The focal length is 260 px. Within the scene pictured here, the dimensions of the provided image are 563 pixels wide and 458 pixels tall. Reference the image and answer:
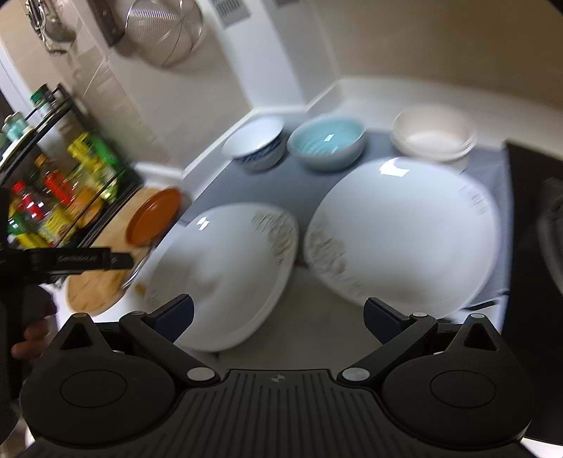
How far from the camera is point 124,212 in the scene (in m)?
0.58

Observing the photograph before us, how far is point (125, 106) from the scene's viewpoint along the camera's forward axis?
391 millimetres

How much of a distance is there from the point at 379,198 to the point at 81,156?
684 mm

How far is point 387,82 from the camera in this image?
17.24 inches

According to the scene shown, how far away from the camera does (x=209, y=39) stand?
1.335ft

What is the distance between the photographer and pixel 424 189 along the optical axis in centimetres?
27.9

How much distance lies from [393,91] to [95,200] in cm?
78.0

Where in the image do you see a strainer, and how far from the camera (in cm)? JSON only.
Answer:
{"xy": [165, 31], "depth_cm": 30.4}

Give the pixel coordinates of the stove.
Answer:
(535, 240)

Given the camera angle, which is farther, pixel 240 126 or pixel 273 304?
pixel 240 126

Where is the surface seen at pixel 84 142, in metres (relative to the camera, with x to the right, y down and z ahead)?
(-0.532, -0.255, 0.540)

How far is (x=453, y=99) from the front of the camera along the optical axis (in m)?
0.37

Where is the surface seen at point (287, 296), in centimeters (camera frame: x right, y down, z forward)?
(1.0, 6.7, 28.3)

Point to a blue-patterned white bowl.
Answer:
(254,142)

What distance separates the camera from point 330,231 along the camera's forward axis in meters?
0.29

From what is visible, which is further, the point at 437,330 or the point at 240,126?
the point at 240,126

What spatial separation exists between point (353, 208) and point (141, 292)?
0.34 meters

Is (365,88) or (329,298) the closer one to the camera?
(329,298)

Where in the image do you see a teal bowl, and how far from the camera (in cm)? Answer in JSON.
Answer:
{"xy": [327, 140], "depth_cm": 41.5}

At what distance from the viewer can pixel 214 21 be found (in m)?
0.38

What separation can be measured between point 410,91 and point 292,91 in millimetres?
239

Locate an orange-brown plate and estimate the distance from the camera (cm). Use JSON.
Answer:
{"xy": [152, 217], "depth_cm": 49.7}
